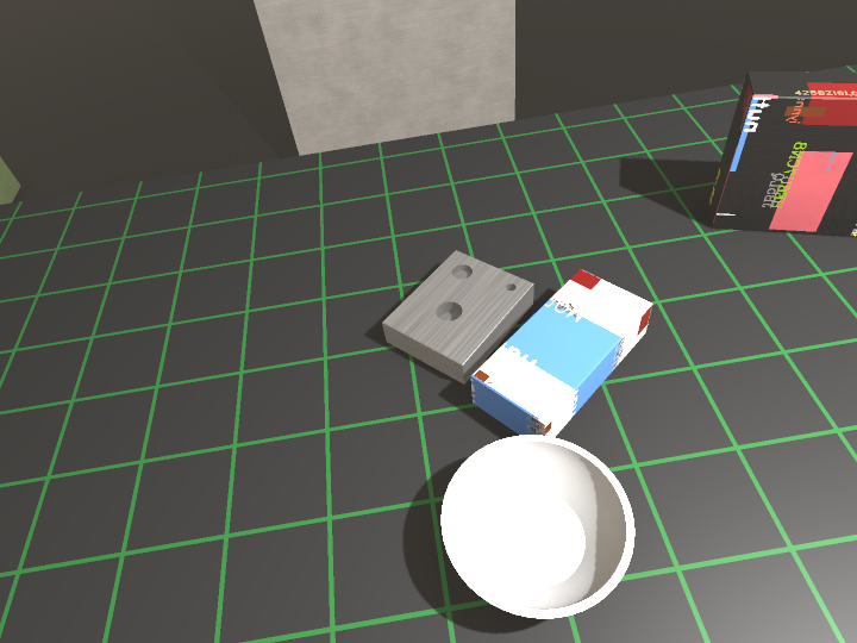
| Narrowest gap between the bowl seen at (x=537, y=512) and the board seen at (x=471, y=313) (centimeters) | 5.9 centimeters |
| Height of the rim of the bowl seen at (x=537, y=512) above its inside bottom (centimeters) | 2.2 centimeters |
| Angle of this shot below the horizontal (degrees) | 48 deg |
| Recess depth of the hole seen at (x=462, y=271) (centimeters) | 0.5 centimeters |
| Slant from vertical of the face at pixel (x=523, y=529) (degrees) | 90 deg |
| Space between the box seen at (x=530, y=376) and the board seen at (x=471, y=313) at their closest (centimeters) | 1.3 centimeters |
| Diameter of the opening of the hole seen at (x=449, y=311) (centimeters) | 1.7 centimeters |
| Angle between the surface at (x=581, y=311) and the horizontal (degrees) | 0 deg |
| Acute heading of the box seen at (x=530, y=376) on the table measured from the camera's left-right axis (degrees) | 47 deg |
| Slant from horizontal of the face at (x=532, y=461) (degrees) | 53 deg |
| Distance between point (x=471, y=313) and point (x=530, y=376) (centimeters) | 6.5 centimeters |
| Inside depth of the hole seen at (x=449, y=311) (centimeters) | 1.0 centimeters |
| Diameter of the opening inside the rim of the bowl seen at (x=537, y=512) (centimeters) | 8.0 centimeters |
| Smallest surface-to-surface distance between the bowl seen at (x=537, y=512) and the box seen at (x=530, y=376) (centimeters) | 0.7 centimeters |
